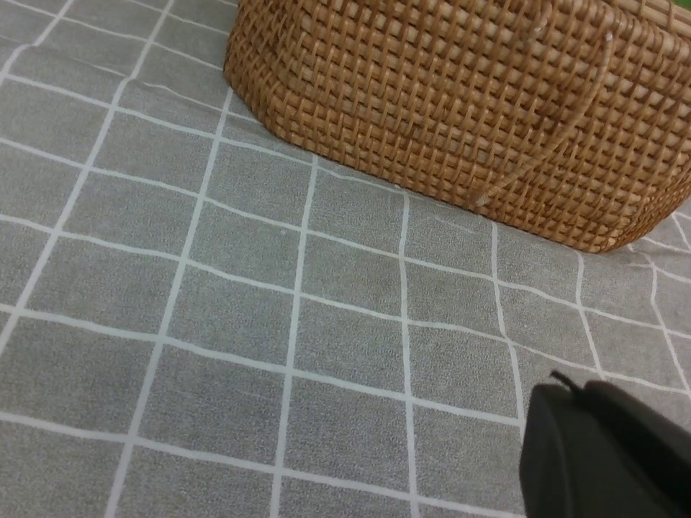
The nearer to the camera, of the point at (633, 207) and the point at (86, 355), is the point at (86, 355).
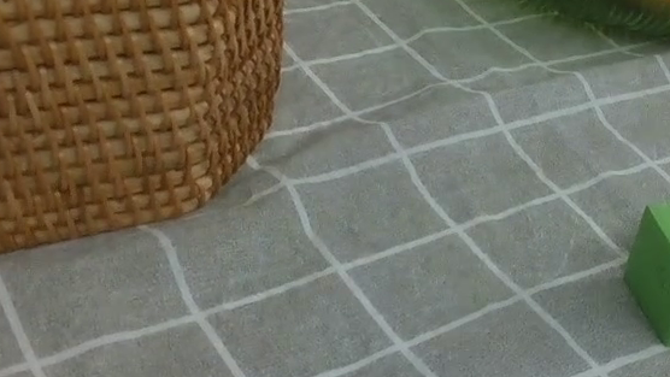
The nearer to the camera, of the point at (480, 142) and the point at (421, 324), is the point at (421, 324).
